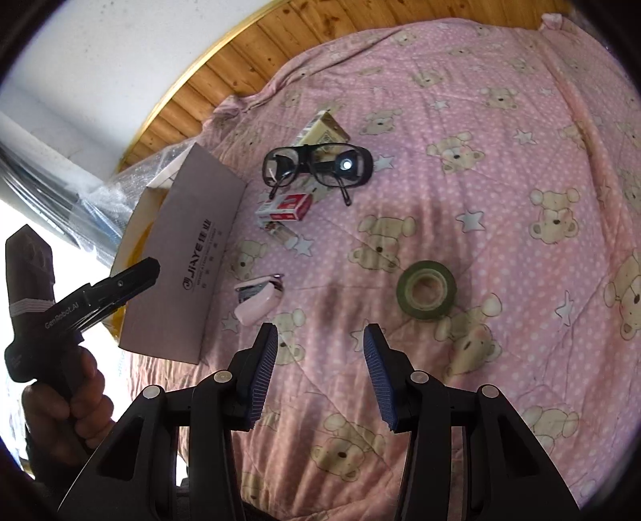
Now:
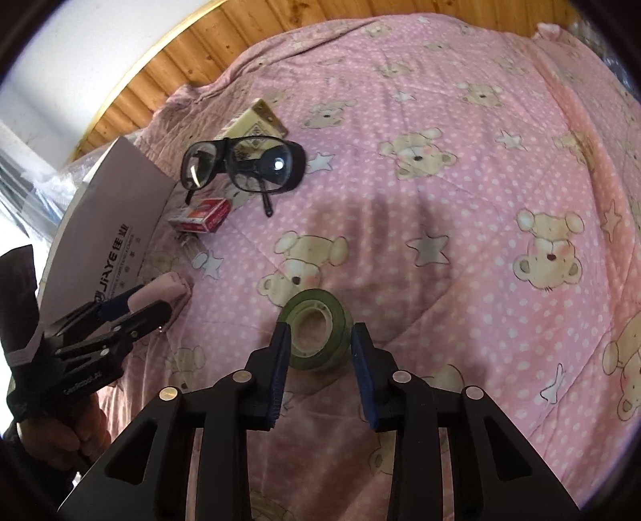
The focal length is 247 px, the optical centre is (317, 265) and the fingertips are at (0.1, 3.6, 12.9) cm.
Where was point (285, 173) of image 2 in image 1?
[356, 172]
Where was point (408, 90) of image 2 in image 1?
[441, 99]
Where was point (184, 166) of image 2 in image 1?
[264, 168]
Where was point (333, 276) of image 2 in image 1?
[407, 243]
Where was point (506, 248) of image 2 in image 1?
[523, 217]
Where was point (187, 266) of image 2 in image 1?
[278, 248]
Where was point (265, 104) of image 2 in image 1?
[330, 116]
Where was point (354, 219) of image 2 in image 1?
[417, 204]
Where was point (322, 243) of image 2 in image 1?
[395, 222]
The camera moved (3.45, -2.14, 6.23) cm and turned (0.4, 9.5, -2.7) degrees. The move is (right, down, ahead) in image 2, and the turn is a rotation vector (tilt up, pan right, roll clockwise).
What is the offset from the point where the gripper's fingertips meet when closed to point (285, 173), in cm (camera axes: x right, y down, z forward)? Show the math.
In image 1: (356, 172)
Lens distortion: too large to triangulate
Estimated depth ~ 20.0 cm
Right of the camera ~ -2.8 cm
Down from the camera ~ -7.8 cm
Offset = (right, down, depth) - fingertips = (-2.8, -7.8, 20.0) - (0.1, 3.6, 12.9) = (-2.9, -11.4, 7.1) cm
Between the fingers? no
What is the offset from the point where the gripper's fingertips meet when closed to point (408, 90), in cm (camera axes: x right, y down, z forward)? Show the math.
In image 1: (441, 99)
Lens distortion: too large to triangulate
Estimated depth ~ 20.9 cm
Right of the camera ~ 10.0 cm
Down from the camera ~ -19.3 cm
Offset = (right, down, depth) - fingertips = (10.0, -19.3, 20.9) - (0.1, 3.6, 12.9) = (9.9, -22.9, 8.0) cm
Between the fingers? no
